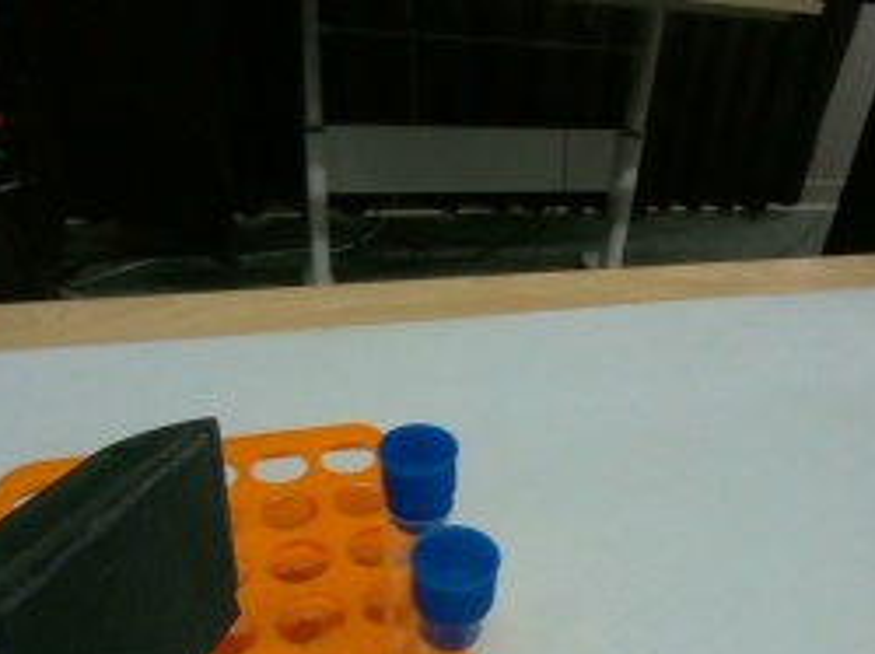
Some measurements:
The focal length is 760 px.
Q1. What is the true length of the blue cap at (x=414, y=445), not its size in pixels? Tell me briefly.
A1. 0.020 m end to end.

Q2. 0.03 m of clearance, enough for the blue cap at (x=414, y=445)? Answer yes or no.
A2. yes

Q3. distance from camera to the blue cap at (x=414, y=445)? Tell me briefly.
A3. 0.156 m or so.

